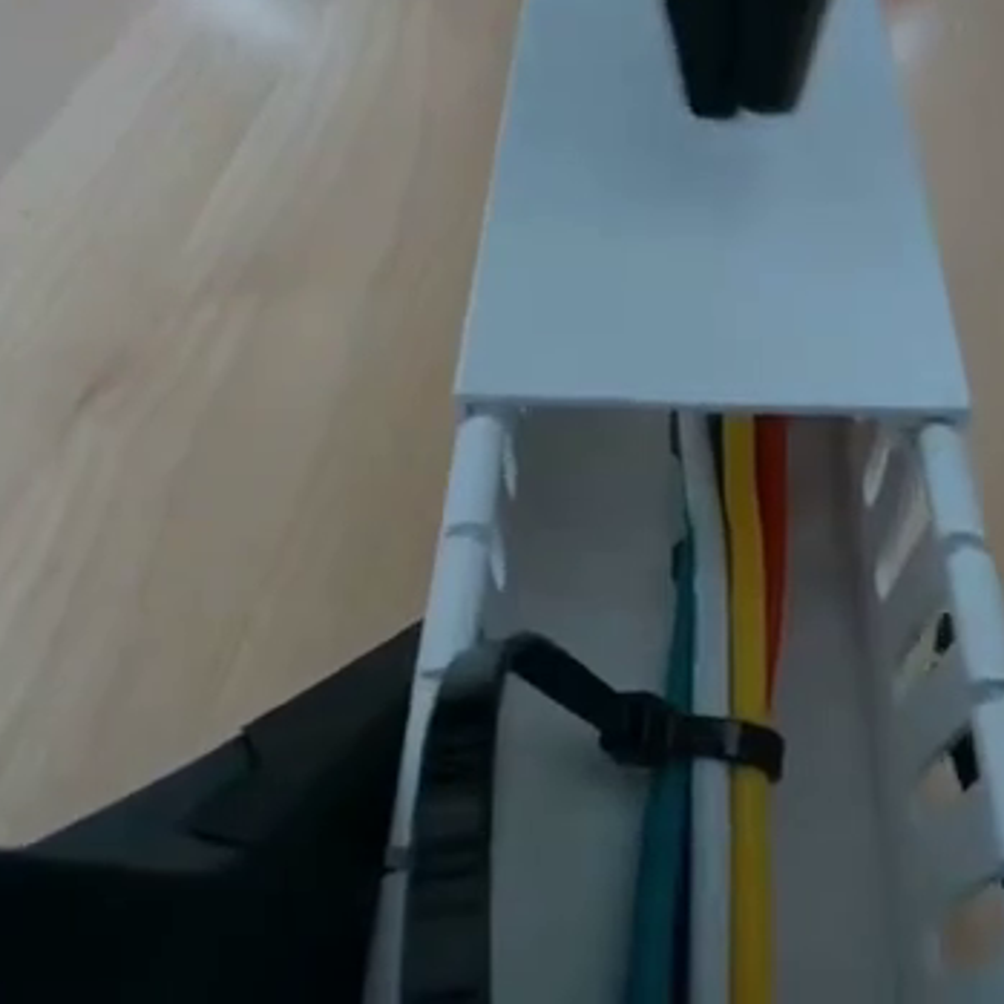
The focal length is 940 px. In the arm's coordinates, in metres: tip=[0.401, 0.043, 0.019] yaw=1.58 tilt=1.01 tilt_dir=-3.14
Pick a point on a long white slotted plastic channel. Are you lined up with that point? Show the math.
Long white slotted plastic channel: at (953, 605)
Where the gripper would land if it went straight down: (714, 664)
Gap right in the picture ≈ 0.022 m
Gap up in the picture ≈ -0.006 m, ignoring height (the point only appears above the landing spot because of the viewpoint)
Picture right, in the arm's axes = (cos(yaw), sin(yaw)) = (cos(1.58), sin(1.58)) = (-0.009, 1.000)
Picture up, in the arm's axes = (-sin(yaw), cos(yaw)) = (-1.000, -0.009)
Move = gap right × picture right + gap up × picture up = 0.022 × (-0.009, 1.000) + (-0.006) × (-1.000, -0.009) = (0.006, 0.022) m
New position = tip + move = (0.401, 0.043) + (0.006, 0.022) = (0.407, 0.065) m
Distance to move = √(0.006² + 0.022²) = 0.023 m
Lined up (within 0.02 m)? 0.023 ≥ 0.02, so no
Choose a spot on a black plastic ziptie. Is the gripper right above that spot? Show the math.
Black plastic ziptie: at (665, 732)
Where the gripper would land if it went straight down: (714, 664)
Gap right in the picture ≈ -0.005 m
Gap up in the picture ≈ -0.008 m
Picture right, in the arm's axes = (cos(yaw), sin(yaw)) = (cos(1.58), sin(1.58)) = (-0.009, 1.000)
Picture up, in the arm's axes = (-sin(yaw), cos(yaw)) = (-1.000, -0.009)
Move = gap right × picture right + gap up × picture up = -0.005 × (-0.009, 1.000) + (-0.008) × (-1.000, -0.009) = (0.008, -0.005) m
New position = tip + move = (0.401, 0.043) + (0.008, -0.005) = (0.409, 0.038) m
Distance to move = √(0.008² + (-0.005)²) = 0.009 m
Lined up (within 0.02 m)? 0.009 < 0.02, so yes
